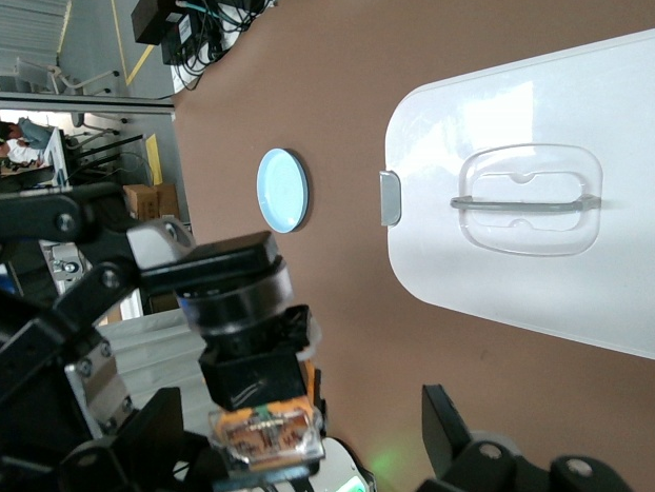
**Which is nearest the camera out of pixel (337, 164) and pixel (220, 44)? Format: JSON**
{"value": "pixel (337, 164)"}

**Depth estimate for pixel (473, 64), please. Answer in millimetres. Format: JSON**
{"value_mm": 530}

**depth of pixel (295, 316)
Answer in millimetres. Format: JSON**
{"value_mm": 125}

